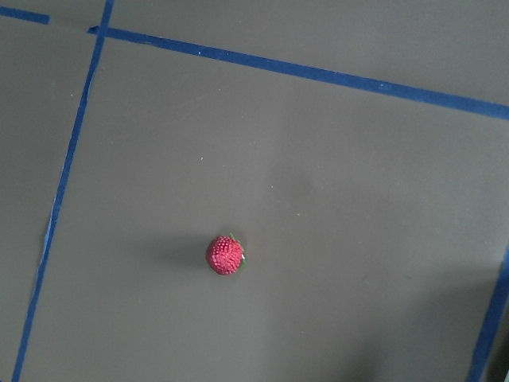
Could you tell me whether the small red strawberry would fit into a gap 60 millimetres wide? Yes
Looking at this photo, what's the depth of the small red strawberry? 297 millimetres
